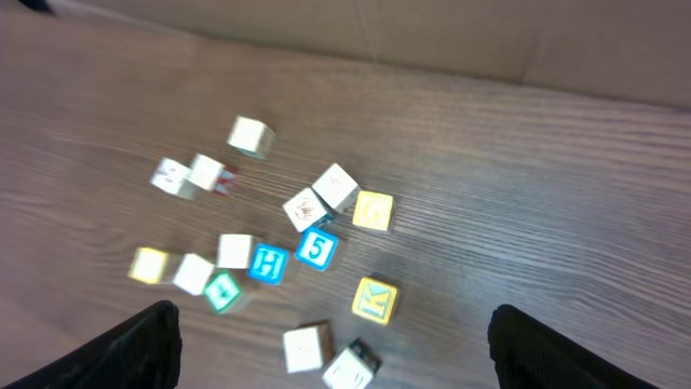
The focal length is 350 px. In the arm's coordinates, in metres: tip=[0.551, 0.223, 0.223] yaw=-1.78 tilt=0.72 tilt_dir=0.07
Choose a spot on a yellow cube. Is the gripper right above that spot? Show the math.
Yellow cube: pixel (375, 296)
Where the gripper would land: (404, 297)
Error right in the picture ≈ -0.021 m
Error up in the picture ≈ 0.002 m
Picture right, in the arm's axes = (cos(yaw), sin(yaw)) = (cos(-1.78), sin(-1.78)) = (-0.208, -0.978)
Picture up, in the arm's axes = (-sin(yaw), cos(yaw)) = (0.978, -0.208)
Move = error right × picture right + error up × picture up = -0.021 × (-0.208, -0.978) + 0.002 × (0.978, -0.208) = (0.006, 0.020) m
New position = tip + move = (0.551, 0.223) + (0.006, 0.020) = (0.557, 0.243) m
Length of the move = √(0.006² + 0.020²) = 0.021 m
Lined up (within 0.02 m)? 0.021 ≥ 0.02, so no
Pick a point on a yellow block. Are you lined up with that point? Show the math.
Yellow block: pixel (147, 268)
Where the gripper would land: (404, 297)
Error right in the picture ≈ -0.244 m
Error up in the picture ≈ 0.025 m
Picture right, in the arm's axes = (cos(yaw), sin(yaw)) = (cos(-1.78), sin(-1.78)) = (-0.208, -0.978)
Picture up, in the arm's axes = (-sin(yaw), cos(yaw)) = (0.978, -0.208)
Move = error right × picture right + error up × picture up = -0.244 × (-0.208, -0.978) + 0.025 × (0.978, -0.208) = (0.075, 0.233) m
New position = tip + move = (0.551, 0.223) + (0.075, 0.233) = (0.626, 0.456) m
Length of the move = √(0.075² + 0.233²) = 0.245 m
Lined up (within 0.02 m)? 0.245 ≥ 0.02, so no
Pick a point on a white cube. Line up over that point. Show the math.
White cube: pixel (337, 188)
Where the gripper would land: (404, 297)
Error right in the picture ≈ -0.052 m
Error up in the picture ≈ 0.092 m
Picture right, in the arm's axes = (cos(yaw), sin(yaw)) = (cos(-1.78), sin(-1.78)) = (-0.208, -0.978)
Picture up, in the arm's axes = (-sin(yaw), cos(yaw)) = (0.978, -0.208)
Move = error right × picture right + error up × picture up = -0.052 × (-0.208, -0.978) + 0.092 × (0.978, -0.208) = (0.101, 0.032) m
New position = tip + move = (0.551, 0.223) + (0.101, 0.032) = (0.652, 0.255) m
Length of the move = √(0.101² + 0.032²) = 0.106 m
Lined up before the move (within 0.02 m)? 0.106 ≥ 0.02, so no
